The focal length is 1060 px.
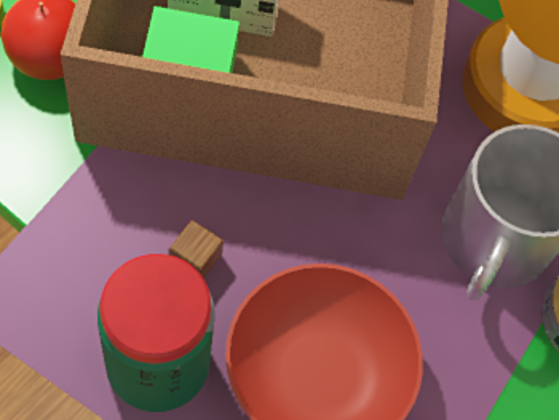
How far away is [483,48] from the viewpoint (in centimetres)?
85.4

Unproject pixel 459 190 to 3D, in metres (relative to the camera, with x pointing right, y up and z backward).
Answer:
(0.131, 0.014, -0.771)

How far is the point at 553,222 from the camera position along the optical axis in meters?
0.814

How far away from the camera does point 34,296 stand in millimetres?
765

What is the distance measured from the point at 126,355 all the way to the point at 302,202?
0.229 meters

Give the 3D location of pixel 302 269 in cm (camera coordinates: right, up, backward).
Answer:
(1.6, -4.2, -75.1)

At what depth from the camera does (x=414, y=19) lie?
0.877m

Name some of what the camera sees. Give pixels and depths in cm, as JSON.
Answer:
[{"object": "jar", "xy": [155, 331], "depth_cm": 63.6}, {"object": "cube", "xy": [197, 248], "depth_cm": 76.2}]

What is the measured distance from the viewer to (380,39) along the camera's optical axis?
888 millimetres

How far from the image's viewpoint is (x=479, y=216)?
2.411ft

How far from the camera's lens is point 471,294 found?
742 mm

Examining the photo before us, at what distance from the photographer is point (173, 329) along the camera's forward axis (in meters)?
0.638
